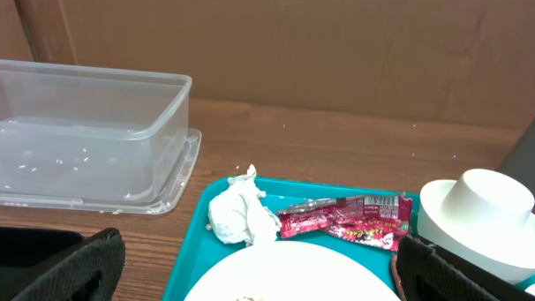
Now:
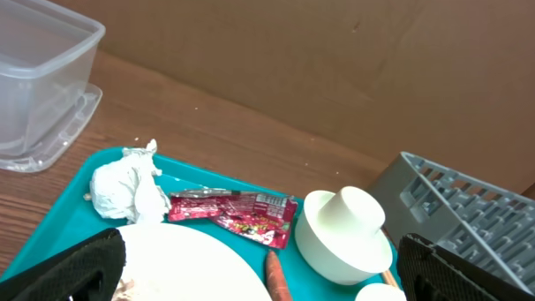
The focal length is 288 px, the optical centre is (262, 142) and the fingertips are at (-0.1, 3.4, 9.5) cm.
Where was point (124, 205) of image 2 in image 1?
[240, 229]
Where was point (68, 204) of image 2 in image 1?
[195, 235]
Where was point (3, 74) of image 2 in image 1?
[128, 139]
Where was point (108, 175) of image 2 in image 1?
[220, 205]
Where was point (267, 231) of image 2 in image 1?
[385, 234]
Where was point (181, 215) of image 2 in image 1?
[292, 231]
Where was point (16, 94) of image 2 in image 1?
[140, 152]
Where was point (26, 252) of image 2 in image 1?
[173, 281]
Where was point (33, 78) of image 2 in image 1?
[150, 136]
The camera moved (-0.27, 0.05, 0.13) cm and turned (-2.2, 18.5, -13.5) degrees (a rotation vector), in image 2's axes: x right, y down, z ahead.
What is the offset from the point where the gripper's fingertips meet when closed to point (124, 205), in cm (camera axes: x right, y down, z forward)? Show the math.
Match in image 1: (240, 229)
Lens distortion: small
With the camera's turn undone = (240, 229) rotated by (2.2, -18.5, 13.5) degrees = (121, 205)
Disparity in x = 121 - 124 = -3 px, too small to triangulate
Depth ≈ 26.0 cm
Right of the camera = (x - centre x) * depth / focal length = (124 - 262) * 26.0 / 288 = -12.5 cm
Down from the camera = (y - centre y) * depth / focal length = (205 - 142) * 26.0 / 288 = 5.7 cm
Offset = (right, down, depth) - fingertips = (-12.5, 5.7, 26.0) - (-0.1, 3.4, 9.5) = (-12.4, 2.3, 16.5) cm
Between the fingers? no
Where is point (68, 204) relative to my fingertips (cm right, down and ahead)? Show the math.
Match in image 1: (195, 235)
Lens distortion: small
With the camera's turn undone = (195, 235) rotated by (2.2, -18.5, 13.5) degrees = (64, 204)
Disparity in x = 64 - 68 = -4 px, too small to triangulate
Depth ≈ 25.0 cm
Right of the camera ≈ -17.0 cm
Down from the camera ≈ 5.4 cm
Offset = (right, down, depth) - fingertips = (-17.0, 5.4, 25.0) - (-0.1, 3.4, 9.5) = (-16.9, 2.0, 15.5) cm
Between the fingers? no
